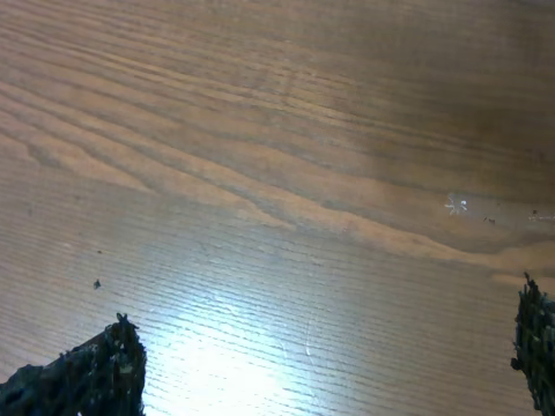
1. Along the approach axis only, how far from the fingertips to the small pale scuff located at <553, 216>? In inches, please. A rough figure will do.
6 inches
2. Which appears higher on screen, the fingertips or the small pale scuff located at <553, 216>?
the small pale scuff located at <553, 216>
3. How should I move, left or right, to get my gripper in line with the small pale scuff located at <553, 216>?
right
